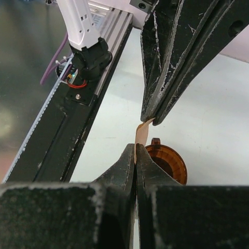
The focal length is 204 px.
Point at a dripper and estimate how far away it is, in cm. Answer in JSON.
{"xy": [170, 163], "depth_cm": 39.0}
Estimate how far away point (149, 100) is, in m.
0.14
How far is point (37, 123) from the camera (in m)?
0.54
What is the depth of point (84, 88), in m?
0.59
